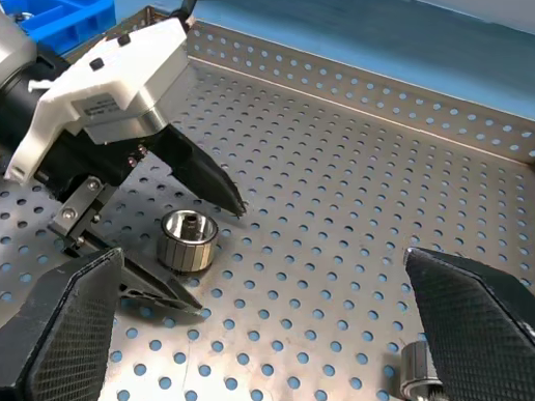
- To pick up the small shiny ribbed metal roller at x=187, y=242, how wide is it across in millimetres?
- Around 32 millimetres.
